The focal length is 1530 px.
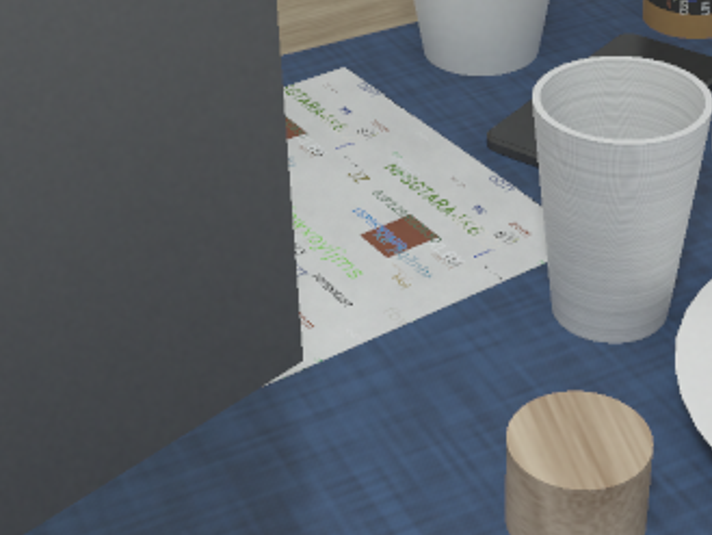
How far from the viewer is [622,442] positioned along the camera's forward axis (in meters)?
0.529

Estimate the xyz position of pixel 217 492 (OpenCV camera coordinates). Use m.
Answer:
(-0.051, 0.083, 0.572)

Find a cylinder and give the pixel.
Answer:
(578, 479)

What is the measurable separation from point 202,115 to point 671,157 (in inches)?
11.06

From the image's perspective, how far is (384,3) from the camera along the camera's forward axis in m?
1.232

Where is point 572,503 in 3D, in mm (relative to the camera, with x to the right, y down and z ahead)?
(72, 79, 515)

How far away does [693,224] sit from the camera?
2.302 ft

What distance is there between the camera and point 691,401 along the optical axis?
22.66 inches

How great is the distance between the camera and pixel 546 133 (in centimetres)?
58.6

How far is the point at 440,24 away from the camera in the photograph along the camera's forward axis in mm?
812

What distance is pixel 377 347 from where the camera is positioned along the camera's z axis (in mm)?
638

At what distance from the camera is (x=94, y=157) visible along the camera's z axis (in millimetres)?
322
